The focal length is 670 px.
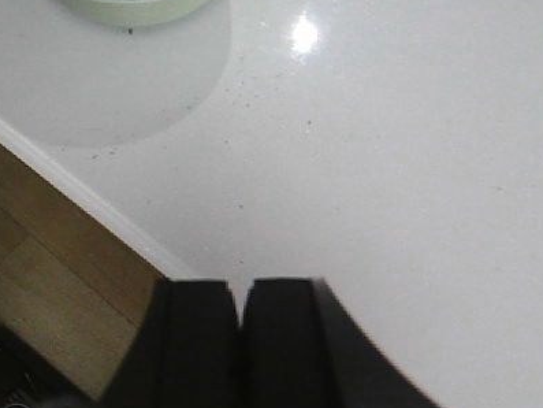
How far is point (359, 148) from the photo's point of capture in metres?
0.368

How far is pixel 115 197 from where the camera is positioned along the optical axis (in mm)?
344

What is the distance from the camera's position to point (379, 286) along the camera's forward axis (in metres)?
0.346

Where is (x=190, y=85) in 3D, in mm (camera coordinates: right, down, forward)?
(-45, -66, 369)

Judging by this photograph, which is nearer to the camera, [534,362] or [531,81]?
[534,362]

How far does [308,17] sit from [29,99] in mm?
166

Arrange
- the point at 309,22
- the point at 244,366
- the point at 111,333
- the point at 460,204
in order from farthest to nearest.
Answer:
the point at 111,333
the point at 309,22
the point at 460,204
the point at 244,366

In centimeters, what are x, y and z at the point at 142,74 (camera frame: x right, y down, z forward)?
(-7.2, -7.2, 36.7)

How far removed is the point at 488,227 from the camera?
0.362 metres

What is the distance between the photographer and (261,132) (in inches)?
14.36

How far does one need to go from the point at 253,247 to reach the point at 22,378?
801 millimetres

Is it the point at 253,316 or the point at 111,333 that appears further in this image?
the point at 111,333

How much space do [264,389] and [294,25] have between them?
325mm

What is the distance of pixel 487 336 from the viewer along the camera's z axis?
0.344 metres

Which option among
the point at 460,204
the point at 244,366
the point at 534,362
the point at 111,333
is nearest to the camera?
the point at 244,366

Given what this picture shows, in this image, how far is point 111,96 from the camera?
36.1 cm

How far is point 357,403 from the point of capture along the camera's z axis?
0.084 m

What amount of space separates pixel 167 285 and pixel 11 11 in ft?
1.041

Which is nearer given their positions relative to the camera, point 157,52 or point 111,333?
point 157,52

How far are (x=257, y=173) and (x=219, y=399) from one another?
275 millimetres

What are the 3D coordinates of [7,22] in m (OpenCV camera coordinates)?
(-0.149, -0.102, 0.368)

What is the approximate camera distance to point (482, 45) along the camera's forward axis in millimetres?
399

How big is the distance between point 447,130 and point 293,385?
1.012ft
